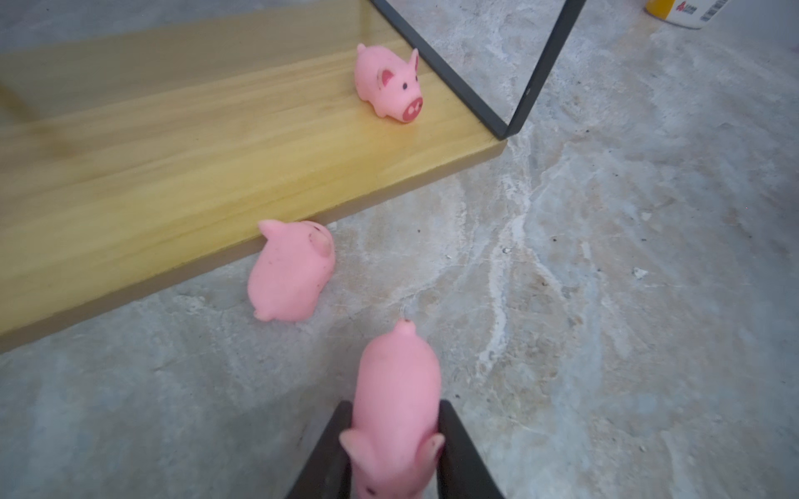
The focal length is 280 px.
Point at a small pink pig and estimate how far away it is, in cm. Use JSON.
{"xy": [387, 80], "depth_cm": 15.9}
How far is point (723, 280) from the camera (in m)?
0.158
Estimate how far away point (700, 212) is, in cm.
18.0
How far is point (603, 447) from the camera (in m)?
0.116
